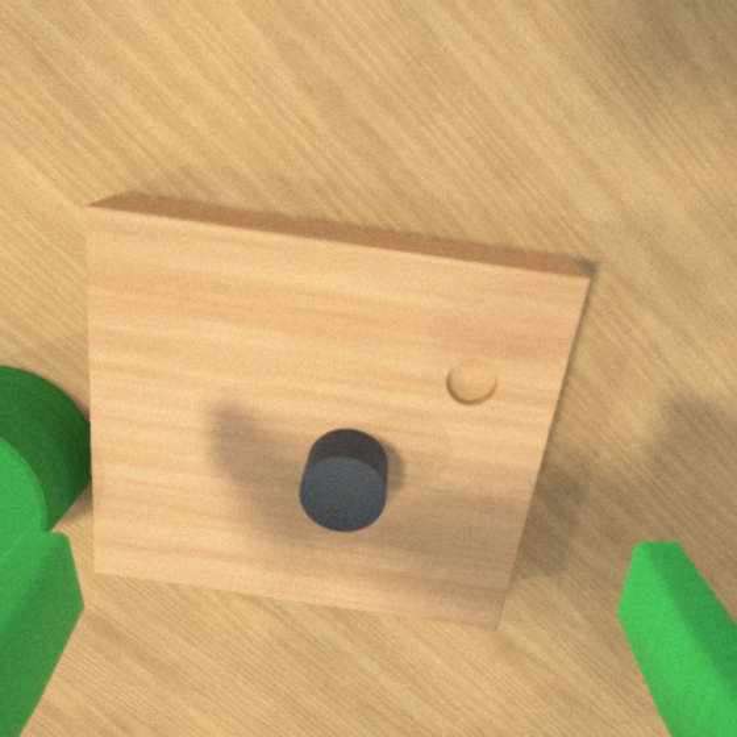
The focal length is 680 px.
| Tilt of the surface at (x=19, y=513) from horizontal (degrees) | 0 |
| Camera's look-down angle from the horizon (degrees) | 68 |
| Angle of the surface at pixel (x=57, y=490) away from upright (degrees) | 0 |
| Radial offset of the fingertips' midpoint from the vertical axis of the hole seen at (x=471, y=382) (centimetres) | 3.0 |
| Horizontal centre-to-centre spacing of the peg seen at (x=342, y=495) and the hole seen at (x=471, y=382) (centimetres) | 4.3 |
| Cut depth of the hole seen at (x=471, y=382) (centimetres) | 0.4 |
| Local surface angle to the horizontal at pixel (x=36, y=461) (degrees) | 89 |
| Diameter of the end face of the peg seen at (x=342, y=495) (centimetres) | 2.3 |
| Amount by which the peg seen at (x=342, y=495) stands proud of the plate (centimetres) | 1.6 |
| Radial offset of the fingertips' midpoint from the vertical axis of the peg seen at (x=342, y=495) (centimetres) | 1.5 |
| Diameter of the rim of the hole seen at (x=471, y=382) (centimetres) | 1.4 |
